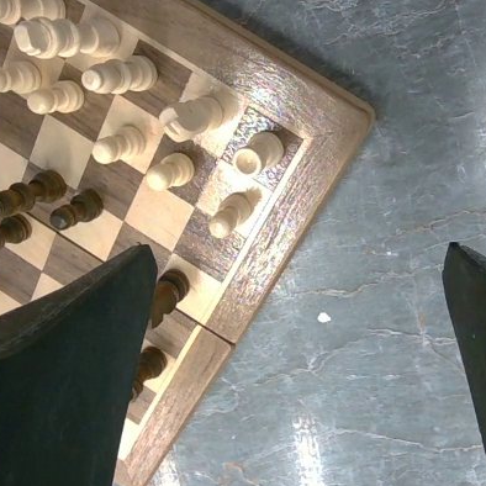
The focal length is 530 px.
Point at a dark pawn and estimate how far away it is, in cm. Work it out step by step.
Position in the image: (83, 210)
Opposite edges: (51, 224), (100, 199)
Apparent span = sqrt((100 - 51)^2 + (224 - 199)^2) = 55 px
Real span ≈ 2.8 cm
Depth = focal length * real span / apparent span = 530 * 2.8 / 55 = 27.0 cm
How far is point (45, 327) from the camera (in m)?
0.09
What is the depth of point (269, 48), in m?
0.25
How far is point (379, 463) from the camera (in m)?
0.32
